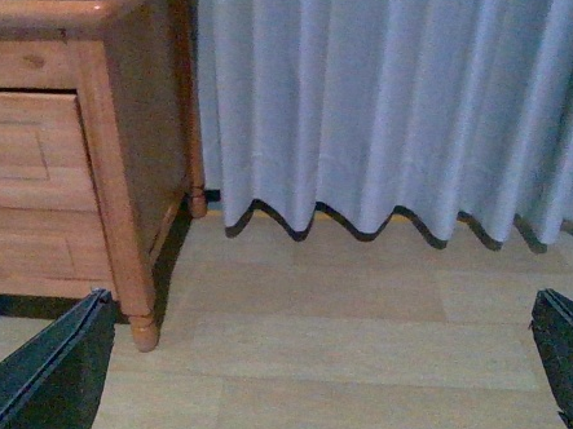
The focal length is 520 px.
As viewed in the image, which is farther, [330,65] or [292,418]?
[330,65]

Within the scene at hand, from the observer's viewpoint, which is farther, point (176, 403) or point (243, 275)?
point (243, 275)

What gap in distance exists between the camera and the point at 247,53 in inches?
33.60

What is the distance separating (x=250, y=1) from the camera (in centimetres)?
81.1

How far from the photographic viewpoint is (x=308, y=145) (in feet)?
3.003

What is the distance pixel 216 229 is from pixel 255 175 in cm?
13.8

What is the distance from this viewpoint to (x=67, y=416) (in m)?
0.084

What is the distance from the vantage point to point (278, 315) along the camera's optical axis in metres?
0.841

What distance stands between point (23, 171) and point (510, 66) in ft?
2.448

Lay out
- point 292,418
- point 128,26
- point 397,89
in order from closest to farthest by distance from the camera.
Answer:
point 128,26 < point 292,418 < point 397,89

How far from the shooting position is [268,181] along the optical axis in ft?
3.282

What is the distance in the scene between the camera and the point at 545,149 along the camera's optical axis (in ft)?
2.918

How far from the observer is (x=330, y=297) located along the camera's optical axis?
877 mm

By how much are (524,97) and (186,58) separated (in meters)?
0.554

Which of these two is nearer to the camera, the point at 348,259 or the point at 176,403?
the point at 176,403

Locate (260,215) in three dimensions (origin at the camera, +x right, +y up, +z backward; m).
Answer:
(-0.054, -0.001, -1.073)

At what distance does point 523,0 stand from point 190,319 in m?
0.722

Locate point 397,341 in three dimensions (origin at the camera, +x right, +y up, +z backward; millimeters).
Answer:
(171, -196, -803)

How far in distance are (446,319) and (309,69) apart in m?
0.463

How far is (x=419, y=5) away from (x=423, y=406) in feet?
1.931

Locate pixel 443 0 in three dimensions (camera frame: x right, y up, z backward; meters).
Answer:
(0.244, 0.335, -0.792)

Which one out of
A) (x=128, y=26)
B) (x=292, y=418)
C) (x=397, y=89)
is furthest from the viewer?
(x=397, y=89)

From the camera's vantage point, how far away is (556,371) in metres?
0.094
